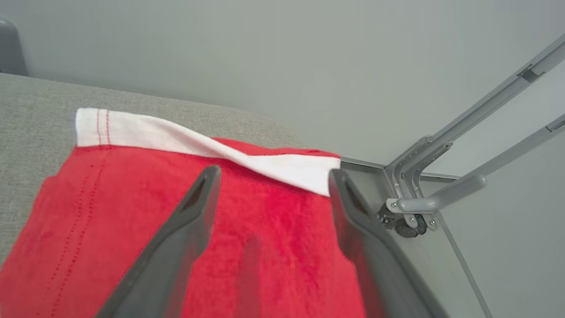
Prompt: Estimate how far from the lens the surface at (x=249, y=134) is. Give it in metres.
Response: 0.303 metres

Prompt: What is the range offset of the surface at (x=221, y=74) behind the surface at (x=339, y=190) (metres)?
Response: 0.415 metres

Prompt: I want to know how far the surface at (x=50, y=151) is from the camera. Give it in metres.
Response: 0.190 metres

